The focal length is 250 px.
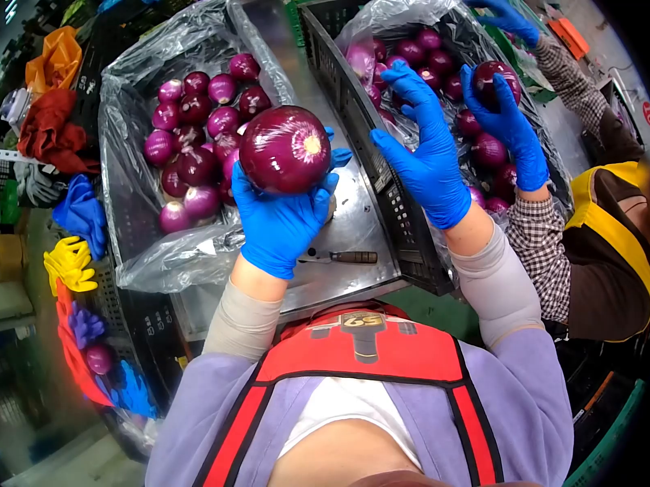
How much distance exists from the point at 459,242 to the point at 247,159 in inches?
9.20

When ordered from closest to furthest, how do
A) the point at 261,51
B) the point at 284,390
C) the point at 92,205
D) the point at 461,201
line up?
the point at 284,390 → the point at 461,201 → the point at 261,51 → the point at 92,205

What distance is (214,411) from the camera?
0.583 feet

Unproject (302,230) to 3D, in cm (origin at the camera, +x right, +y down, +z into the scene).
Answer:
(-2.5, -1.5, 28.3)

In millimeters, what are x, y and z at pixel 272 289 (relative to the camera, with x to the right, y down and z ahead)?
(-65, 57, 302)

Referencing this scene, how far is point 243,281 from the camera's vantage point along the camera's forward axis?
29.5 cm

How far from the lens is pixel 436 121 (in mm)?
199

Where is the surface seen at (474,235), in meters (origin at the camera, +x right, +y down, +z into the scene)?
(0.163, -0.007, 0.236)

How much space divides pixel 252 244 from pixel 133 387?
499 mm

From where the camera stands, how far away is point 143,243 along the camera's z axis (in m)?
0.420

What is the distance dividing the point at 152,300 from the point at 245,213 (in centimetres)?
43.7

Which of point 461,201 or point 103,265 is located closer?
point 461,201

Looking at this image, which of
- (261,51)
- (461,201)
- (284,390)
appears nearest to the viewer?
(284,390)

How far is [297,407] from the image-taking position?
187mm

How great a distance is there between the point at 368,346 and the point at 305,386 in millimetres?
81

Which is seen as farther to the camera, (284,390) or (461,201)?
(461,201)

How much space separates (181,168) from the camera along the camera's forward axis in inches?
16.14

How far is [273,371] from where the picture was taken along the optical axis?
0.744 ft

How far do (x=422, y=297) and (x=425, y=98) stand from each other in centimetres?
150.2

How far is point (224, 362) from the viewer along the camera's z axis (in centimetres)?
28.1

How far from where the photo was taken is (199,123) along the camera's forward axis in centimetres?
50.3

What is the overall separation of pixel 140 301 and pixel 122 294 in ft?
0.184
